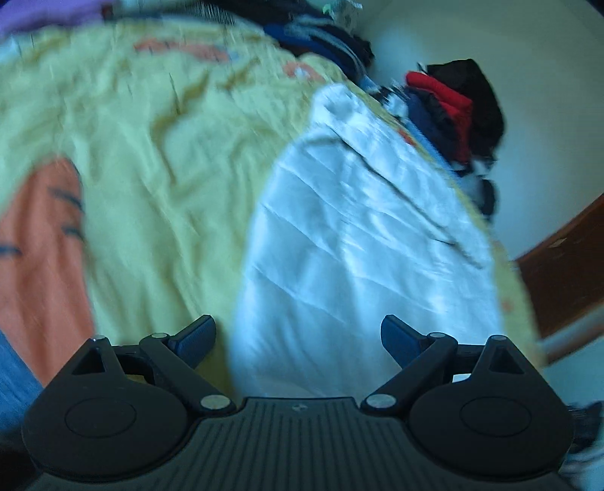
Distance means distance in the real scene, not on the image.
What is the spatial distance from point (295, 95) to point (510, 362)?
421 mm

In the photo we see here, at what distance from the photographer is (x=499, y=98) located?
1633 mm

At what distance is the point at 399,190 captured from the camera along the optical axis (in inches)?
14.97

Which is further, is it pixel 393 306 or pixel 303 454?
pixel 393 306

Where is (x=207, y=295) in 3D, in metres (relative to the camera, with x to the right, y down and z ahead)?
(-0.053, 0.026, 0.156)

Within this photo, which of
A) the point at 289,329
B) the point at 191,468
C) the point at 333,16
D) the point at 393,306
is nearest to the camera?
the point at 191,468

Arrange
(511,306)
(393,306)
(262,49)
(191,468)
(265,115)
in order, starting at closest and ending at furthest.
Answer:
(191,468), (393,306), (265,115), (262,49), (511,306)

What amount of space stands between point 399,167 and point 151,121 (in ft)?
1.119

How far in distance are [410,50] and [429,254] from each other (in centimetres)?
261.6

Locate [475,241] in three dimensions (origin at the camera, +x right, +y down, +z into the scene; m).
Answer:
(0.408, -0.023, 0.562)

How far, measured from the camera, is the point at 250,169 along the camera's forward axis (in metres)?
0.233

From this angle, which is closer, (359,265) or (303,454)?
(303,454)

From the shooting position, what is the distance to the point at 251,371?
145mm

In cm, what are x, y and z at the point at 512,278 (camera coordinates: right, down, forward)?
(82.1, 10.3, 85.4)

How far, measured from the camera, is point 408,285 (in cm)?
26.7

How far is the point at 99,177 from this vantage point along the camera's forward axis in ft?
0.500

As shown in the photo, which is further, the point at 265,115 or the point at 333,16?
the point at 333,16

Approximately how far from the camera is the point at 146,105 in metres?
0.204

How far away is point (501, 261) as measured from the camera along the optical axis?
83.0 cm

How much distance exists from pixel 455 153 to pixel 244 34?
1597mm

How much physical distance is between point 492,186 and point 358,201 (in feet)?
7.299

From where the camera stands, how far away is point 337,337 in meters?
0.188

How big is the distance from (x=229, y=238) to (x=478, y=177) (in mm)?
2113
